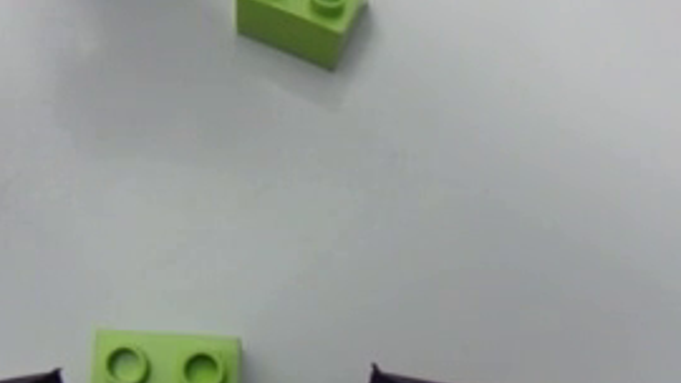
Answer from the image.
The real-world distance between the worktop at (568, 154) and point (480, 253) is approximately 47 mm.
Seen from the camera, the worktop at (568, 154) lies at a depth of 170 mm.
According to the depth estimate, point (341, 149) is 156 mm from the camera.
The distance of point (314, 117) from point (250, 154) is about 21 mm.
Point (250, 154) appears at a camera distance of 150 mm.
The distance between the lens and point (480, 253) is 152 mm.
